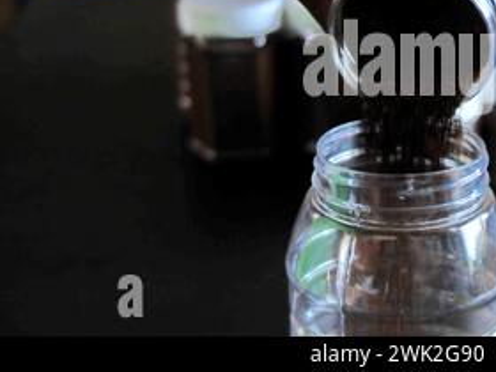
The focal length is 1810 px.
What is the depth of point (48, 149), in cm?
121.4
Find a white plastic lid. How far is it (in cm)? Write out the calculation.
Location: (231, 15)
Edges: (178, 18), (282, 11)
Span in the image = √((282 - 178)² + (18 - 11)²) = 104 px
True span ≈ 6.8 cm
Distance = focal length · true span / span in the image = 1810 · 6.8 / 104 = 118.3 cm
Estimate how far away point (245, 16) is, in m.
1.17
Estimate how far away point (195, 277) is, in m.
1.04
